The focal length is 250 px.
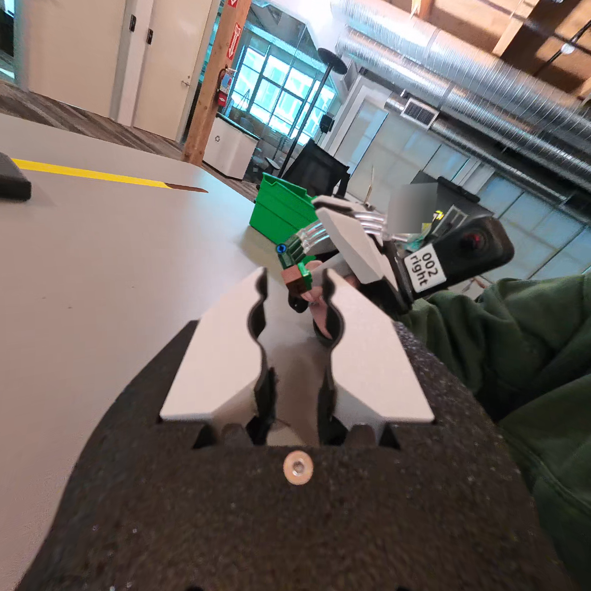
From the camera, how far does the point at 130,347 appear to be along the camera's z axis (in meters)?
0.17

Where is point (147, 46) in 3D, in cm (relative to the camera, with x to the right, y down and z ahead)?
(-195.4, -329.2, 327.6)

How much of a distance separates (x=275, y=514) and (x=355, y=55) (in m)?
6.15

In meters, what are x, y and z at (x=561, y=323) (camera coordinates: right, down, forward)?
(0.305, 0.032, 0.284)

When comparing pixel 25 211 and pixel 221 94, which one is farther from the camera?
pixel 221 94

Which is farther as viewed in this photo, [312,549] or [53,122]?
[53,122]

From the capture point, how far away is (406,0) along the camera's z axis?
150.78 inches

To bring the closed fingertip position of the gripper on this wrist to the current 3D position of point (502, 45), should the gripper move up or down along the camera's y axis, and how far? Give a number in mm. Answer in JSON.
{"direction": "up", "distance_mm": 3122}

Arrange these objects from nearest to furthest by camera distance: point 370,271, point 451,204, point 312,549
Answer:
point 312,549 < point 370,271 < point 451,204

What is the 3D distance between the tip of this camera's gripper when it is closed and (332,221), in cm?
3.7

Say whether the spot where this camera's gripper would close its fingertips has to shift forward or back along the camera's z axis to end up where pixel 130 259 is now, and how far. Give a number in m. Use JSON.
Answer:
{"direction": "forward", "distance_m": 0.090}

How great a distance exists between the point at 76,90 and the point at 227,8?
2036 millimetres

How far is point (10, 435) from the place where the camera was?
0.358ft

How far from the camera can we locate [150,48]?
3332mm

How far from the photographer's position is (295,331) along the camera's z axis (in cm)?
28.9

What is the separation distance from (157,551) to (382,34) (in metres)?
5.48

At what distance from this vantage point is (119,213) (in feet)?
0.98

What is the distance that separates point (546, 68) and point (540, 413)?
5642 mm

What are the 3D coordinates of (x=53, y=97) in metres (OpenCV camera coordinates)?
(-2.793, -2.279, 2.857)

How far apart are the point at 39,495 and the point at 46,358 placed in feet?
0.23

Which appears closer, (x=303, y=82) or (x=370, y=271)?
(x=370, y=271)

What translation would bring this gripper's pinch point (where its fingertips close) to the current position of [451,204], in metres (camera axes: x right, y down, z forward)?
(3.068, -1.781, 4.728)

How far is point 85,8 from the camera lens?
2660 millimetres

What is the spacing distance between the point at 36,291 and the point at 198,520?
8.12 inches

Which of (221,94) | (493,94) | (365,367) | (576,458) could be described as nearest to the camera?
(365,367)

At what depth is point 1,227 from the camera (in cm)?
19.6

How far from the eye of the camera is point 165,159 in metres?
0.60
